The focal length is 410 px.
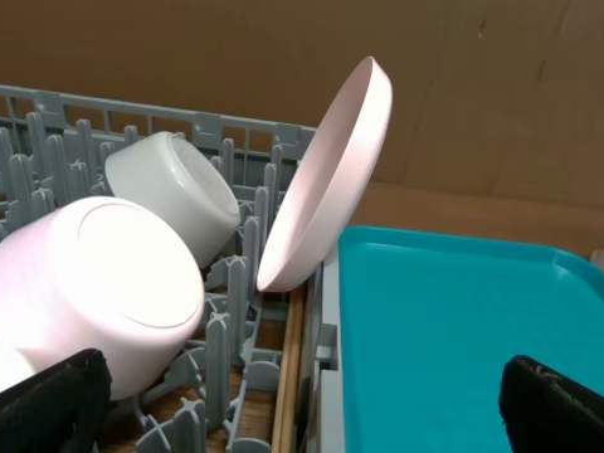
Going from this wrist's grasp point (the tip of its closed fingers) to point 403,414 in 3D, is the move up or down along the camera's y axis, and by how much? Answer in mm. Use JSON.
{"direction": "down", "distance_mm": 94}

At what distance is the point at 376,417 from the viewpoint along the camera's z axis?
0.271 meters

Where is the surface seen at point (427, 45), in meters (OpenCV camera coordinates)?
(0.160, -0.231, 0.519)

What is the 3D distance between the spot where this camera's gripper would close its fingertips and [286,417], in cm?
16.2

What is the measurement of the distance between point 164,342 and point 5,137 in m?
0.356

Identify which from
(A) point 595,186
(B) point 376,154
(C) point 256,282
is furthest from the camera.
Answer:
(A) point 595,186

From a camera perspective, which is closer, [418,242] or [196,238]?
[196,238]

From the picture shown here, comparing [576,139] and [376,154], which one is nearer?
[376,154]

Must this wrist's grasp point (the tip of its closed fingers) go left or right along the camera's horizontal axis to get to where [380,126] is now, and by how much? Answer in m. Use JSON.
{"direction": "right", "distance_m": 0.042}

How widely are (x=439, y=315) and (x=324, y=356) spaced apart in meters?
0.200

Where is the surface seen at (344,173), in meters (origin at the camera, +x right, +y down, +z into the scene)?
(0.022, -0.028, 0.214)

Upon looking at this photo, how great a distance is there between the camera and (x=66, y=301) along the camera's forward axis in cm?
18.6

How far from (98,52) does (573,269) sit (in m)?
0.641

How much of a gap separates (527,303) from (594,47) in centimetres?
36.4

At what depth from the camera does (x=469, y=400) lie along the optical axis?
0.291 m

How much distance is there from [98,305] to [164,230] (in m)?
0.075

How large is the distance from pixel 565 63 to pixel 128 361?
0.611 meters

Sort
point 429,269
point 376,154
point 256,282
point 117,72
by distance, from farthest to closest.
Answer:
point 117,72, point 429,269, point 256,282, point 376,154

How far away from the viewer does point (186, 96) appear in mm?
560

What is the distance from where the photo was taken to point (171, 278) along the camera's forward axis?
0.237 m

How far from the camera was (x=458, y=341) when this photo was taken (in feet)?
1.122

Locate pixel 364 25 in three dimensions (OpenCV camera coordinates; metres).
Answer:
(0.078, -0.251, 0.509)

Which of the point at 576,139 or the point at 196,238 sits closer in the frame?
the point at 196,238

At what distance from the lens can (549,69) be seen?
53.3cm

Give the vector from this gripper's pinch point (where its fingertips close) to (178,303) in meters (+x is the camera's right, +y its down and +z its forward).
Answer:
(-0.069, 0.009, 0.133)

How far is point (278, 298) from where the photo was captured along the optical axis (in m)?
0.352

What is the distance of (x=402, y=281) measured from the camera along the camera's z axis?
40.7 cm
